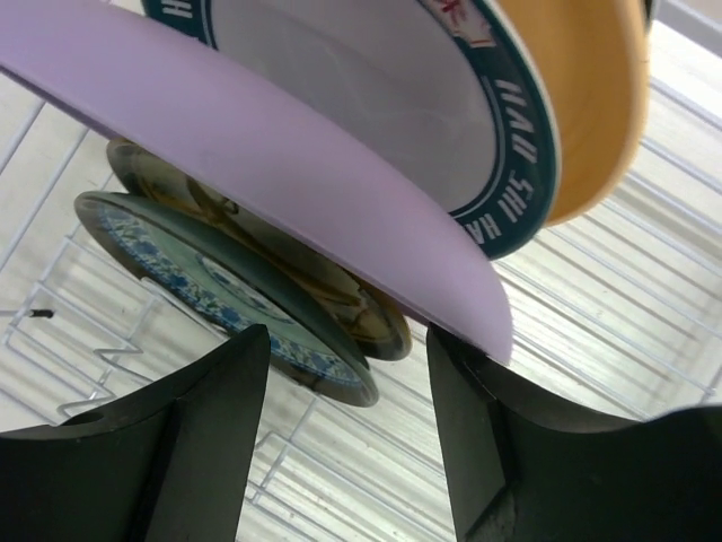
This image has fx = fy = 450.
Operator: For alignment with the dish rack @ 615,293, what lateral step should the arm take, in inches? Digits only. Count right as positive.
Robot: 6.4
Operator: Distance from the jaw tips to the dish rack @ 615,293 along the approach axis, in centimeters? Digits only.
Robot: 8.6
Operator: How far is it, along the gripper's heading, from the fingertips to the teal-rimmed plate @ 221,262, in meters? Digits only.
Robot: 0.009
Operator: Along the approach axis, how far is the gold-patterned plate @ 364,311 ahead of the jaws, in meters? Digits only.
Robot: 0.015
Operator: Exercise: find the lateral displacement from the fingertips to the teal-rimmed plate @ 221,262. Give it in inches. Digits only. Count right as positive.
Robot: -1.5
